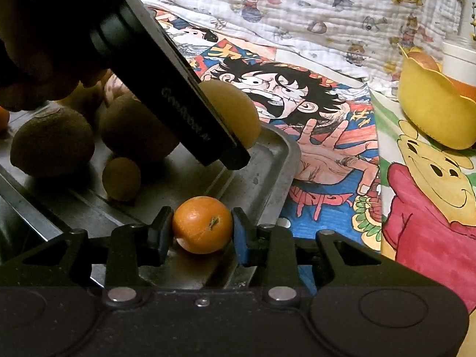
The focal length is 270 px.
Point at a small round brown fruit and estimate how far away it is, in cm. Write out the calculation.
Position in the image: (121, 175)
Edge pixels: (121, 157), (121, 201)
Size in pixels = 201 - 157 = 44 px
Real size ≈ 3.0 cm
Distance = focal length * real size / size in pixels = 270 * 3.0 / 44 = 18.4 cm
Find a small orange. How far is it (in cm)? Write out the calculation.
Position in the image: (202, 221)
Edge pixels: (202, 196), (202, 254)
Size in pixels = 254 - 196 = 58 px
Real size ≈ 2.9 cm
Distance = focal length * real size / size in pixels = 270 * 2.9 / 58 = 13.5 cm
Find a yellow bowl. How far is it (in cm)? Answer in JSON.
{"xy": [432, 102], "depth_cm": 27.8}
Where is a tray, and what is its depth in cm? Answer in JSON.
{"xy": [54, 206], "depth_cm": 16.7}
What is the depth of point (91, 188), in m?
0.19
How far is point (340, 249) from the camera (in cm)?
7.8
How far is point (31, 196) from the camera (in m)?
0.17
